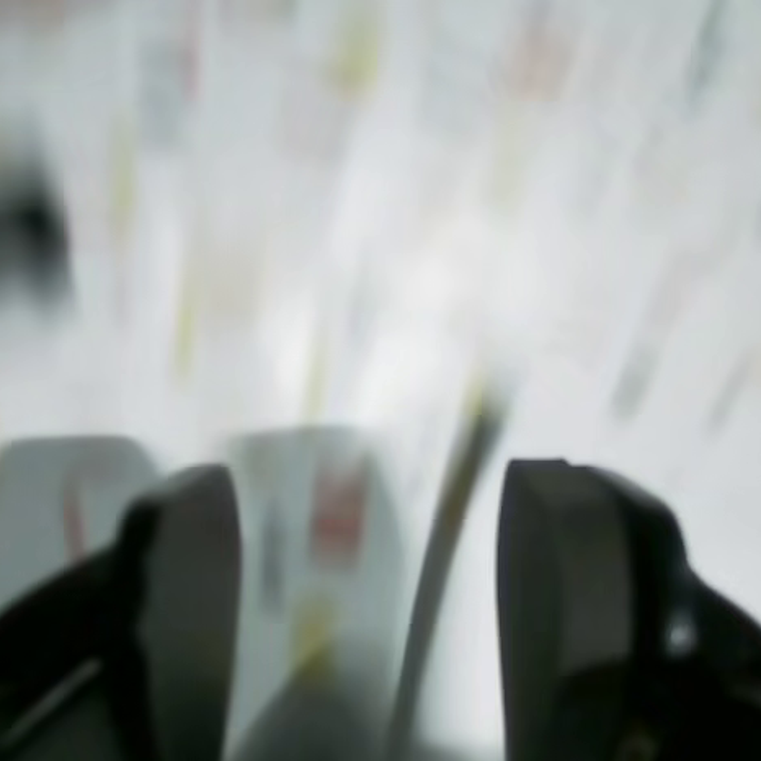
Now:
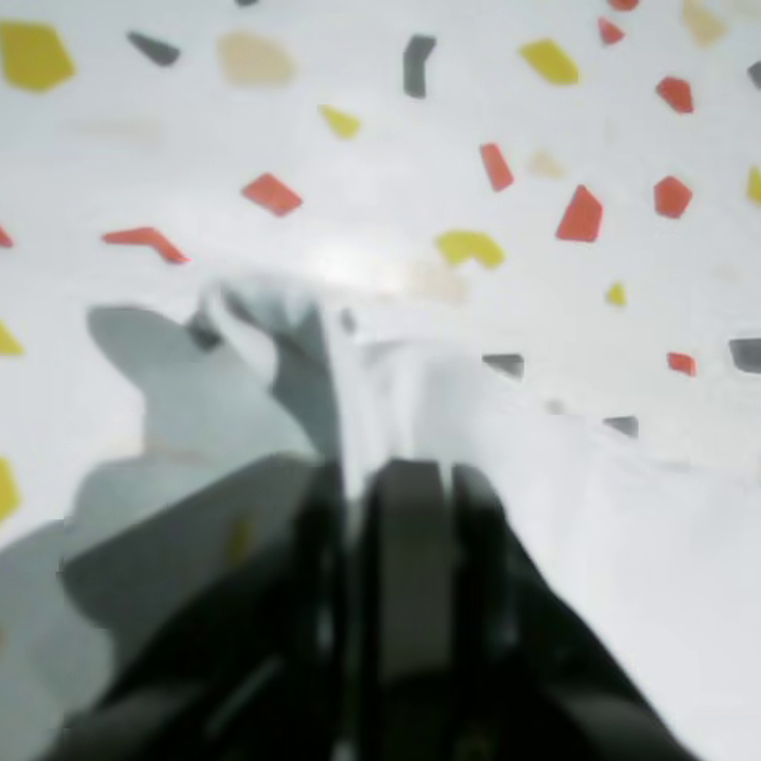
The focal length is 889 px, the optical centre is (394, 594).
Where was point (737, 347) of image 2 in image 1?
out of view
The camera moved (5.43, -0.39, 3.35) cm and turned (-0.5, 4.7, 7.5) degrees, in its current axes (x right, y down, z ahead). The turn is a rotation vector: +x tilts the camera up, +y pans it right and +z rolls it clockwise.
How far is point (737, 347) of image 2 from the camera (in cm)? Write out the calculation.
In image 1: out of view, so can't triangulate
Depth ≈ 18.0 cm
